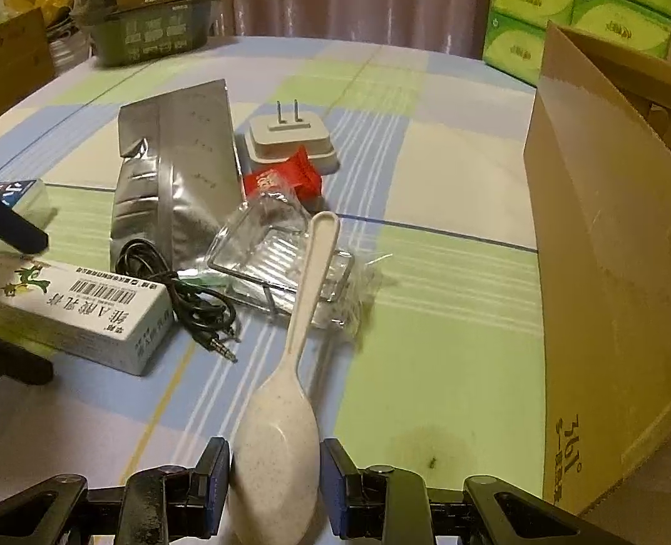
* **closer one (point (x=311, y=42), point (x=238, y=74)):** point (x=238, y=74)
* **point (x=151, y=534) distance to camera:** 65 millimetres
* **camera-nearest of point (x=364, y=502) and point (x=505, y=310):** point (x=364, y=502)
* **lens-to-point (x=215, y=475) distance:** 108 millimetres
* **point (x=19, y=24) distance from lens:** 958 millimetres
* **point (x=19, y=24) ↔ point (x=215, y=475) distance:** 1414 millimetres
